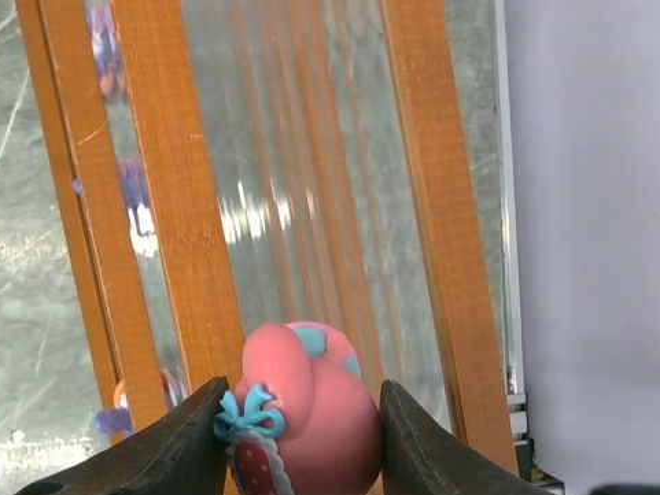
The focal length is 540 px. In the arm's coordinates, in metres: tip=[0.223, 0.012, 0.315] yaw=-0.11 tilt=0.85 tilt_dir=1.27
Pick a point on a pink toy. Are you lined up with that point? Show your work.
Pink toy: at (305, 446)
Where the gripper would land if lowered straight down: (304, 393)
Offset right in the image ~ -0.004 m
Offset up in the image ~ -0.008 m
Image right, in the arm's axes = (cos(yaw), sin(yaw)) = (cos(-0.11), sin(-0.11)) = (0.994, -0.110)
Image up, in the arm's axes = (-sin(yaw), cos(yaw)) = (0.110, 0.994)
Move = offset right * image right + offset up * image up = -0.004 * (0.994, -0.110) + (-0.008) * (0.110, 0.994) = (-0.005, -0.008) m
Goal = tip + move = (0.223, 0.012) + (-0.005, -0.008) = (0.218, 0.004) m
Distance to move = sqrt((-0.005)**2 + (-0.008)**2) = 0.009 m
Lined up (within 0.02 m)? 0.009 < 0.02, so yes
